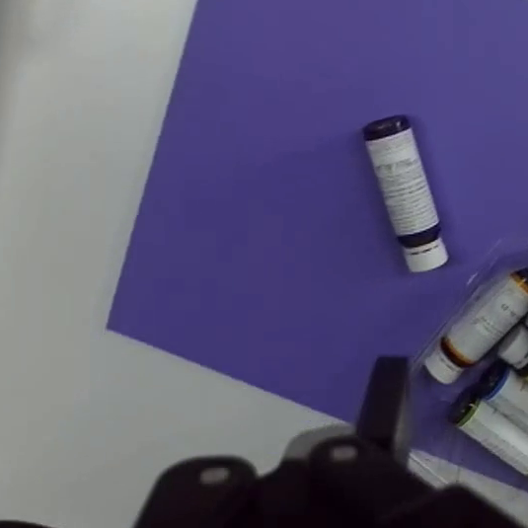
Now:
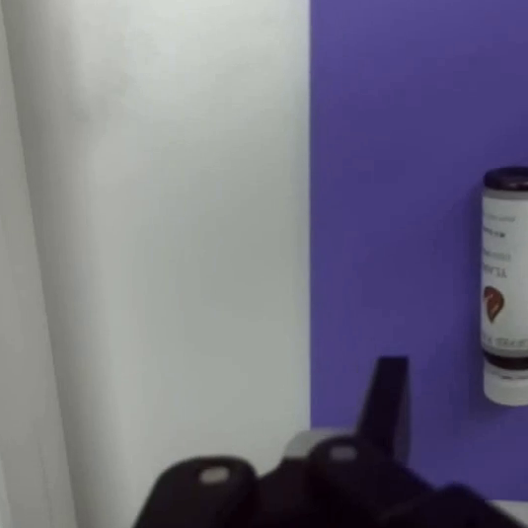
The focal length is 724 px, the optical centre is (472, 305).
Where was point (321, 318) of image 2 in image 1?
[144, 218]
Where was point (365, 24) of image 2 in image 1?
[220, 53]
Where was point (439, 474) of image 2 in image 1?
[194, 346]
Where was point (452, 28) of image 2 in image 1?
[272, 74]
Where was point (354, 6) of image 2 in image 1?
[216, 40]
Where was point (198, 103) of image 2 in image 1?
[104, 60]
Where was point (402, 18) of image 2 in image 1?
[243, 58]
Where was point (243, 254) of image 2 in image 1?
[105, 161]
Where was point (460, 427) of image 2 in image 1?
[216, 319]
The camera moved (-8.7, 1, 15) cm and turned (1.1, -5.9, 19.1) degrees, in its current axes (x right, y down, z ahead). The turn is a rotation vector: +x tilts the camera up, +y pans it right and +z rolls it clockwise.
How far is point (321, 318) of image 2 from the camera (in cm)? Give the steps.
In image 1: (144, 218)
Lens distortion: small
Corrected for the turn = (144, 218) rotated by (-1.1, 5.9, -19.1) degrees = (222, 330)
Shift in x = 222 − 321 = -99 px
Pixels from centre = 222 − 472 = -250 px
Depth = (focal length × move right − pixels from centre × move ahead) ÷ shift = (724 × (-8.7) − (-250) × 15) ÷ (-99) = (-6298.8 − (-3750)) ÷ (-99) = -2548.8 ÷ (-99) = 25.7 cm
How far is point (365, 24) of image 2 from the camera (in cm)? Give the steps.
In image 1: (220, 53)
Lens distortion: small
Corrected for the turn = (220, 53) rotated by (-1.1, 5.9, -19.1) degrees = (238, 157)
Shift in y = 157 − 24 = 133 px
Pixels from centre = 157 − 305 = -148 px
Depth = (focal length × move down − pixels from centre × move ahead) ÷ shift = (724 × 1 − (-148) × 15) ÷ 133 = (724 − (-2220)) ÷ 133 = 2944 ÷ 133 = 22.1 cm
